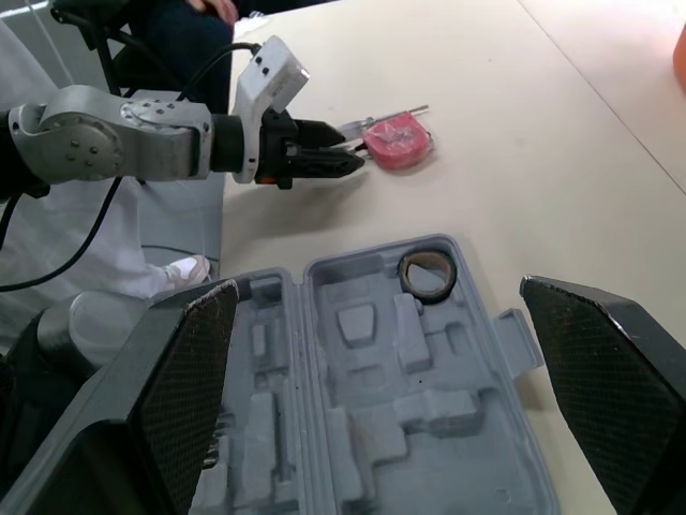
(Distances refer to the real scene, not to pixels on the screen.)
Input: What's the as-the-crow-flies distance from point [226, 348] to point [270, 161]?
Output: about 28.1 cm
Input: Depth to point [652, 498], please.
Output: about 6.2 cm
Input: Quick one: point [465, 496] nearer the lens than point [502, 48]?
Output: yes
